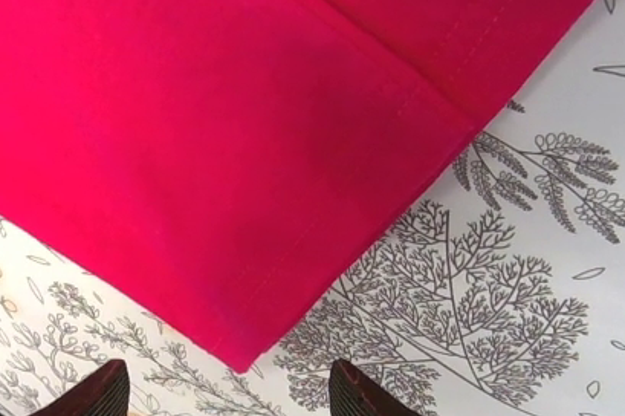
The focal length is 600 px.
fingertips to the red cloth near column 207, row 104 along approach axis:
0.06 meters.
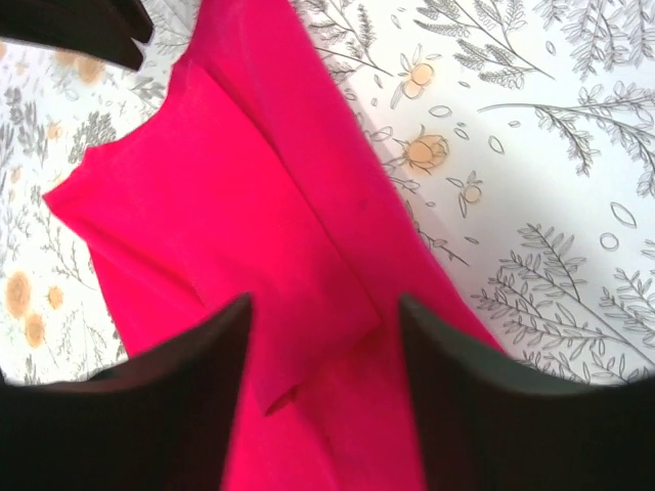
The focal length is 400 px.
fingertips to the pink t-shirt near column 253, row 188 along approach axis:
0.08 meters.
